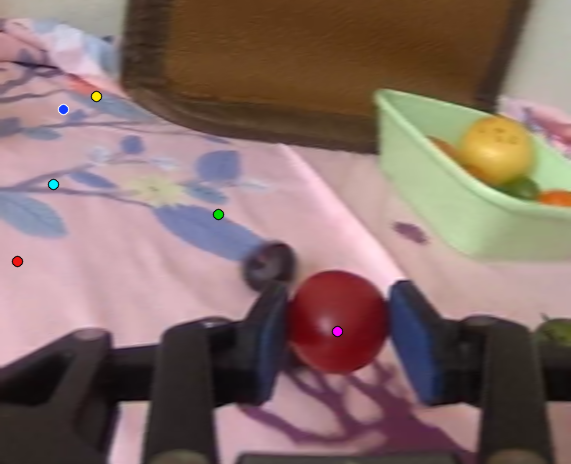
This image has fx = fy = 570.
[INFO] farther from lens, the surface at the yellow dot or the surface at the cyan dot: The surface at the yellow dot.
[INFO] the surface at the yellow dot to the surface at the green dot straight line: 0.149 meters.
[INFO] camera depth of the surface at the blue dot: 0.346 meters.
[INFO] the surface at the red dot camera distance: 0.224 meters.
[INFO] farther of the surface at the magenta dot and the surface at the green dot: The surface at the green dot.
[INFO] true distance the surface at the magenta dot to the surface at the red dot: 0.152 meters.
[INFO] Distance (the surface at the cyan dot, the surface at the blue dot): 0.094 meters.
